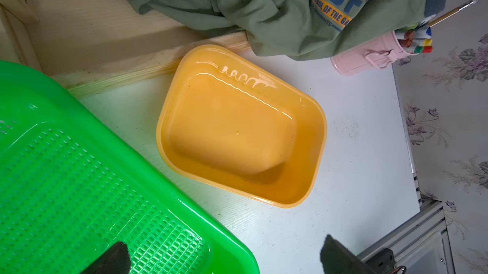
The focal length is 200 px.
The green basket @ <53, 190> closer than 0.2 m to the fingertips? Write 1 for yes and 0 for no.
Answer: 0
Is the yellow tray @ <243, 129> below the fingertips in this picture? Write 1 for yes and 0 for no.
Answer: 0.
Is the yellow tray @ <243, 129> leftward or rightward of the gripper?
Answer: Right.
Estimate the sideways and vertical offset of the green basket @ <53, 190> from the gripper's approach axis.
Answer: 0.220 m left, 0.082 m down.
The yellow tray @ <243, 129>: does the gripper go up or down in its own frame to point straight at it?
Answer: Down.
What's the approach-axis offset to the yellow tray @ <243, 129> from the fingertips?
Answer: 0.245 m.
